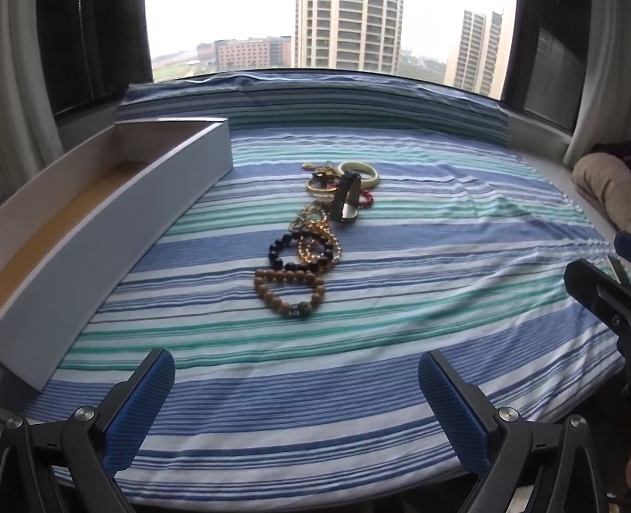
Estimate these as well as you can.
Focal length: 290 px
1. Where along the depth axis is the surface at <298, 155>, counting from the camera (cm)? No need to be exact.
57cm
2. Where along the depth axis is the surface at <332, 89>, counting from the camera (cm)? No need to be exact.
67cm
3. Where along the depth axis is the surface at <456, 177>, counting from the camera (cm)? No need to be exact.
56cm
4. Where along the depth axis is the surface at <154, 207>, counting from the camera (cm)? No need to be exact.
34cm
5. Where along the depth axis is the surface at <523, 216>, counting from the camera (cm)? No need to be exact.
48cm
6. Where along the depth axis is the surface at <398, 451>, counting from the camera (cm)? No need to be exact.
20cm
